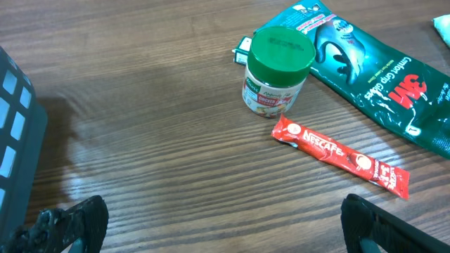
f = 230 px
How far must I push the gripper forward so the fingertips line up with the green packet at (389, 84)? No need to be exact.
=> About 22 cm.
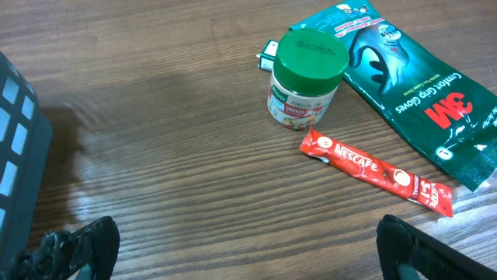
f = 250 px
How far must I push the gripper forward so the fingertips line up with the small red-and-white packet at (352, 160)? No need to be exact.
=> About 15 cm.
